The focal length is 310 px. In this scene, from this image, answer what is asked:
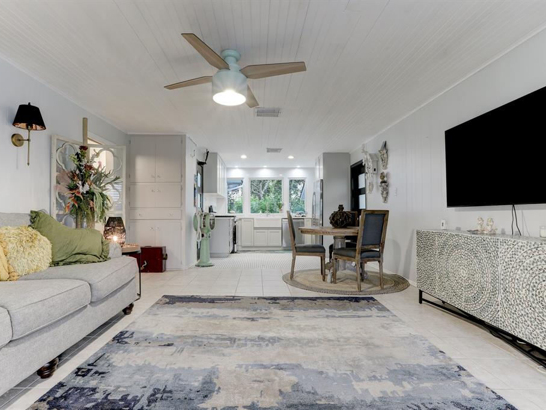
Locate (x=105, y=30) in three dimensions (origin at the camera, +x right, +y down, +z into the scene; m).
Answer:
(-1.28, -1.32, 2.30)

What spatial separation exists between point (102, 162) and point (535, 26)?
5.97 meters

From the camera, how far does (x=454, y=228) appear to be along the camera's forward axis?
135 inches

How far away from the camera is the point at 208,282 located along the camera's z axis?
4.31 metres

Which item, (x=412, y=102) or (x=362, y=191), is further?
(x=362, y=191)

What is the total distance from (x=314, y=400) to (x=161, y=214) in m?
4.37

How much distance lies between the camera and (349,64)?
290 centimetres

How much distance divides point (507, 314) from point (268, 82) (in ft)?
9.36

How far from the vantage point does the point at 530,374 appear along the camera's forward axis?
1.93m

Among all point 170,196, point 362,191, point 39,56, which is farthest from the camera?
point 362,191

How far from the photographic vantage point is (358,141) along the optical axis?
6.18 meters

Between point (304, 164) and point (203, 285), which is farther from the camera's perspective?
point (304, 164)

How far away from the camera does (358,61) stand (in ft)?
9.31

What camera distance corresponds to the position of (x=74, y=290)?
198 centimetres

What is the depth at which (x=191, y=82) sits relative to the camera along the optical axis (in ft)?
8.96

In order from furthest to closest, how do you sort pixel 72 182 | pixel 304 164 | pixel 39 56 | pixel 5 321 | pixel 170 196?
pixel 304 164, pixel 170 196, pixel 72 182, pixel 39 56, pixel 5 321

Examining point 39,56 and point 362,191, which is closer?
point 39,56

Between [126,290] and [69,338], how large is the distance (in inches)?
34.9

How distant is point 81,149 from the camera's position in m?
3.30

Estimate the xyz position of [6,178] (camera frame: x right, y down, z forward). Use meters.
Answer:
(-2.37, -0.23, 2.64)

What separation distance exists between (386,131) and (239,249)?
5.18m

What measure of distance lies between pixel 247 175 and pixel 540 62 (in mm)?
7674

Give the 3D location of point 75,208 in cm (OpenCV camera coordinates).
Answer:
(-209, 4, 318)
